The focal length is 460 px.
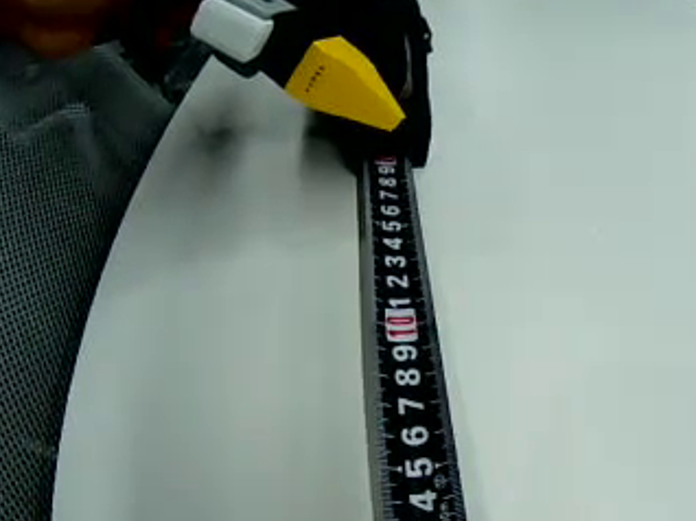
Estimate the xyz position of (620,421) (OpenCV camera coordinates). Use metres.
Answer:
(0.090, 0.050, 0.128)

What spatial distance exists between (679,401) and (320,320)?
13.8 centimetres

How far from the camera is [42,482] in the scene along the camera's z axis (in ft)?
0.554

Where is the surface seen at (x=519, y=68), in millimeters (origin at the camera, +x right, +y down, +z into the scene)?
(110, -139, 290)

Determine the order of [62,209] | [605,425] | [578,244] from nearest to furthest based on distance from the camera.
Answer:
[605,425], [578,244], [62,209]

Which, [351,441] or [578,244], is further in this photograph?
[578,244]

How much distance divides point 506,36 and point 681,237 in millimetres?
235

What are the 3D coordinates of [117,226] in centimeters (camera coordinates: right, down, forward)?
(-15.1, -3.0, 28.0)

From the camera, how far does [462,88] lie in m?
0.278

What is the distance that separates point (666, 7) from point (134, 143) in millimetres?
563

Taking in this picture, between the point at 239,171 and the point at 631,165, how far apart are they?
0.693 feet

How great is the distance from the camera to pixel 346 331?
0.172m

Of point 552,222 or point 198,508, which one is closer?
point 198,508

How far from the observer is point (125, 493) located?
14.7 cm

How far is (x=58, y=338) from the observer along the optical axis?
0.709 feet

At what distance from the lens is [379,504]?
12.7 centimetres

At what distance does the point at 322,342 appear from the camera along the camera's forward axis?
0.563 feet

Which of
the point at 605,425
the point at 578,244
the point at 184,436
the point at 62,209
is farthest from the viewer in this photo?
the point at 62,209

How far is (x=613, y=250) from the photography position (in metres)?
0.174

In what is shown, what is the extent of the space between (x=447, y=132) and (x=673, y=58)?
24.6 cm

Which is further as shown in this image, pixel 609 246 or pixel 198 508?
pixel 609 246

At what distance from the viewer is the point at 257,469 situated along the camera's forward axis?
144mm

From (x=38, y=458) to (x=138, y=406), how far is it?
0.073 m
